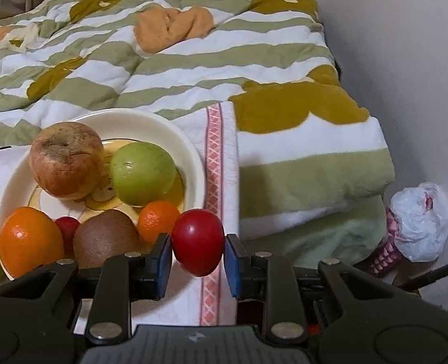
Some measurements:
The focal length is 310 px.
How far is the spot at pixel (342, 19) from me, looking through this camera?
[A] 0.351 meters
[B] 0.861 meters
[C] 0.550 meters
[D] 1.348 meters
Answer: [B] 0.861 meters
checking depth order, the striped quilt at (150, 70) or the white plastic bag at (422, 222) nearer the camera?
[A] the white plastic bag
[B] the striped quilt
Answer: [A] the white plastic bag
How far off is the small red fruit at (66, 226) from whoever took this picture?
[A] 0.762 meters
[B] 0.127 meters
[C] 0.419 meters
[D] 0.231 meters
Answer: [D] 0.231 meters
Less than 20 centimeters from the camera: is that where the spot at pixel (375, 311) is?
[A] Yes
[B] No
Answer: [A] Yes
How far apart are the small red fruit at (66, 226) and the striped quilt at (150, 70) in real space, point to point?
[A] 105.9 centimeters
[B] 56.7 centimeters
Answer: [B] 56.7 centimeters
